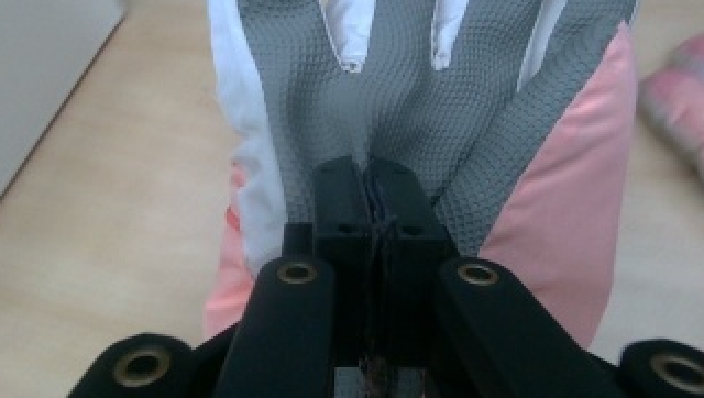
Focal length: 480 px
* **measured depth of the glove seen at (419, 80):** 12.4cm.
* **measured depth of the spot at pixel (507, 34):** 13.1cm.
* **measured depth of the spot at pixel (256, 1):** 10.9cm.
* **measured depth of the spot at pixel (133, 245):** 25.2cm.
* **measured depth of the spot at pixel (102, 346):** 22.7cm.
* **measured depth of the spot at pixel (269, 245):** 11.7cm.
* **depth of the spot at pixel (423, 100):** 12.8cm.
